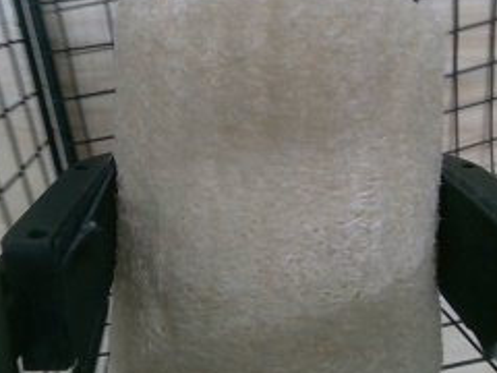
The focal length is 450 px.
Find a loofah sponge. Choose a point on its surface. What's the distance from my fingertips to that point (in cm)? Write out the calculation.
Where the fingertips would meet: pixel (264, 183), depth ≈ 11.4 cm
Loofah sponge: pixel (278, 195), depth ≈ 7.1 cm
Ahead = object depth − fingertip depth = 7.1 − 11.4 = -4.3 cm
Right of the fingertips ≈ -0.1 cm
Down from the fingertips ≈ -0.1 cm
Straight-line distance = √(ahead² + right² + down²) = √((-4.3)² + (-0.1)² + (-0.1)²) = 4.3 cm
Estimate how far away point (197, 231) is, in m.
0.073
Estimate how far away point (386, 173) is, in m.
0.073
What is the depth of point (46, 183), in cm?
13.6
